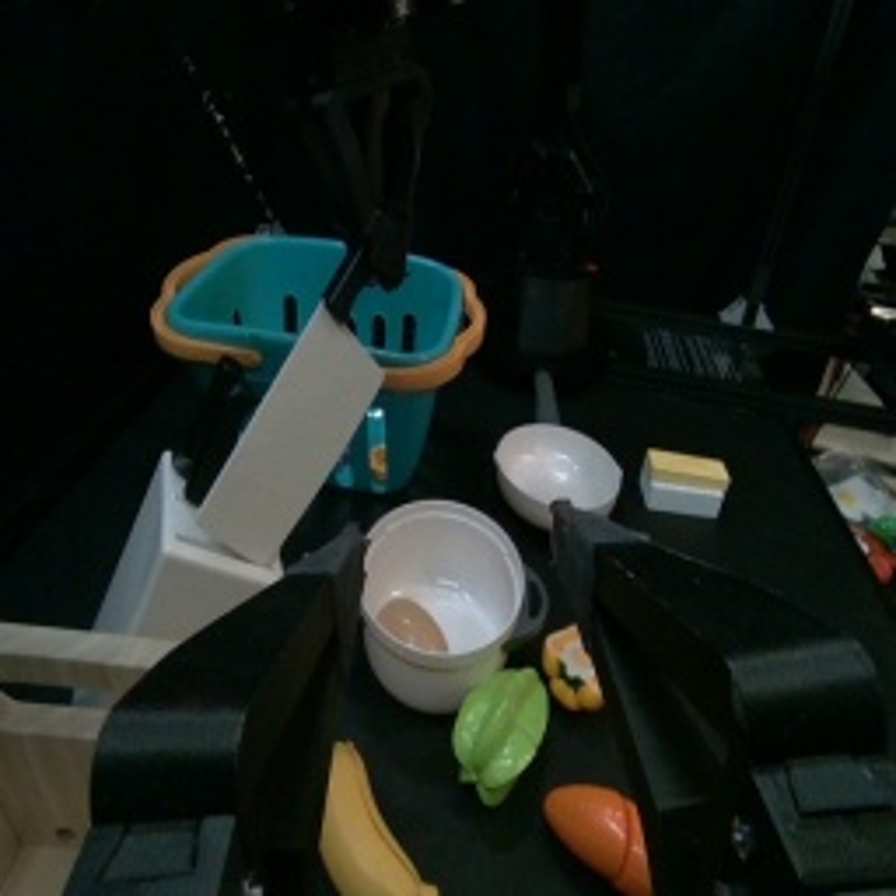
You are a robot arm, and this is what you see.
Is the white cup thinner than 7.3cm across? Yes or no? no
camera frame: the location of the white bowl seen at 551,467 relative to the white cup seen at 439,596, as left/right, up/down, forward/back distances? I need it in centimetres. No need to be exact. right by 12, up by 8, forward by 13
